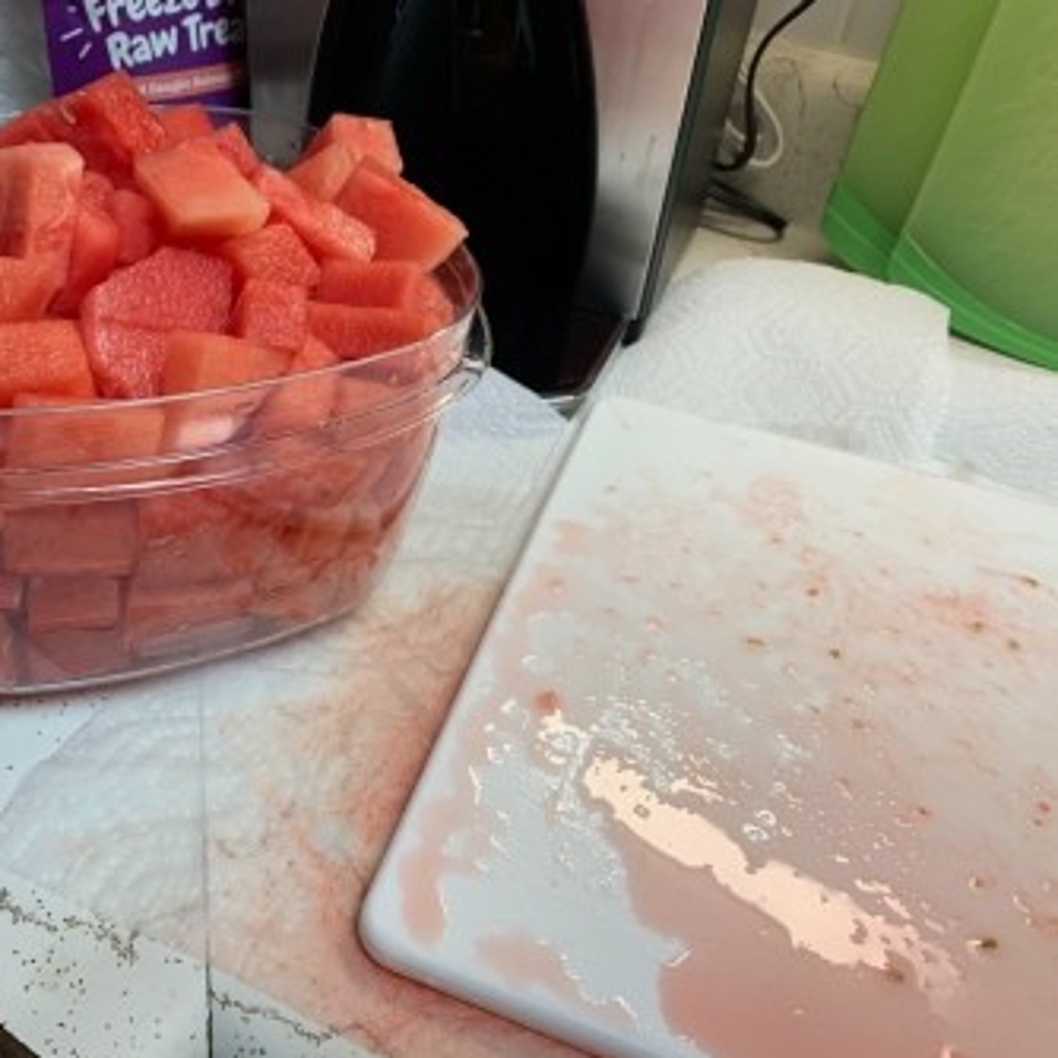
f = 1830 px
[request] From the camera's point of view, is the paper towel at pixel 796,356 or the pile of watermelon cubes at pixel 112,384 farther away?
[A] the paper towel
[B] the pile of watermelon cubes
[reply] A
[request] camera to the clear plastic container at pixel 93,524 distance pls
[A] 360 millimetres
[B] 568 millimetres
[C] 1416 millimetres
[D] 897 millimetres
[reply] B
